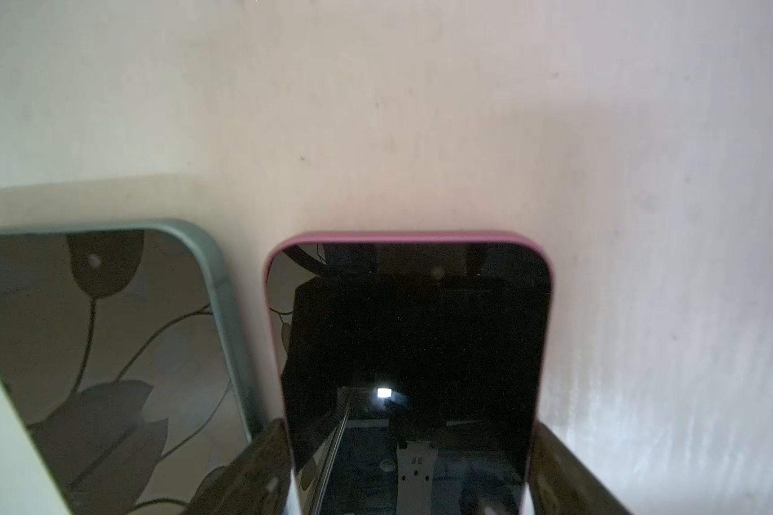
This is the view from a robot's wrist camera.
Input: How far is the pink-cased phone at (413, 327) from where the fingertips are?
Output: 4.0 cm
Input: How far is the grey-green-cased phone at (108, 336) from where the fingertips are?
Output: 9.0 cm
